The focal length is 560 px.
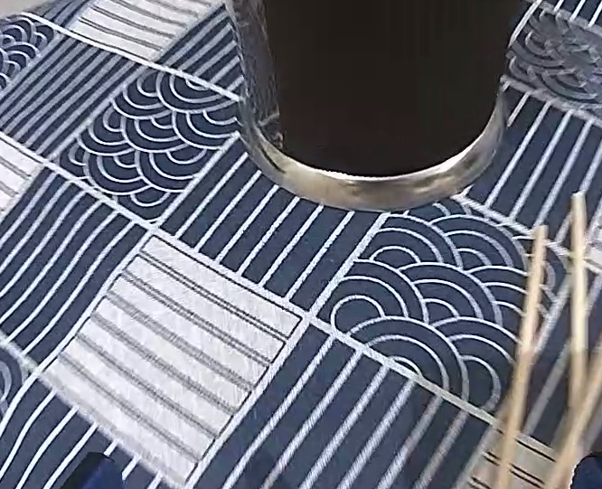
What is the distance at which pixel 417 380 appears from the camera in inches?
7.18

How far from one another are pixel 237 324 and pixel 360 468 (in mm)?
68

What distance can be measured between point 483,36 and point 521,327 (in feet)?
0.337

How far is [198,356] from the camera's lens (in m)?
0.195

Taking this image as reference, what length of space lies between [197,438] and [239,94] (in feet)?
0.513

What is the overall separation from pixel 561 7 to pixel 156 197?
0.243m

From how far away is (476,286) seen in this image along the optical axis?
7.75 inches

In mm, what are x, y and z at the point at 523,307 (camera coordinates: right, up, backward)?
(81, -22, -191)

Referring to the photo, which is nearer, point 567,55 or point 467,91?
point 467,91

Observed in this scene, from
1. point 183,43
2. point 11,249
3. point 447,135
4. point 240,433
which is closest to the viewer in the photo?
point 240,433

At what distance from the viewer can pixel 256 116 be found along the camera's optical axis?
8.91 inches

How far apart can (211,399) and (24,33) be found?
0.268 m

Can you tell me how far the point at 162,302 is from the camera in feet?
0.678

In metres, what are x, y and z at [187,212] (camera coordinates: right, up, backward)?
(-0.047, 0.013, -0.226)

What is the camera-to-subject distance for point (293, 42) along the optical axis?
16.3 centimetres

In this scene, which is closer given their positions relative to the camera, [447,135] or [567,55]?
[447,135]

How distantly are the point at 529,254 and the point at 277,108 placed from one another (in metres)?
0.110

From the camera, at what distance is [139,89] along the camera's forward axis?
0.266m

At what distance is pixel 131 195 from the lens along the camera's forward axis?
234mm

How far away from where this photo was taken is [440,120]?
191 mm

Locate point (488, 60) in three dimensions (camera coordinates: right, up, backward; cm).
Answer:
(6.4, 6.6, -17.9)

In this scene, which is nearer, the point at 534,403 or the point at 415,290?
the point at 534,403

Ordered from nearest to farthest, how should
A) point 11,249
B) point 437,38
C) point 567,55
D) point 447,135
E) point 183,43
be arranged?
point 437,38
point 447,135
point 11,249
point 567,55
point 183,43
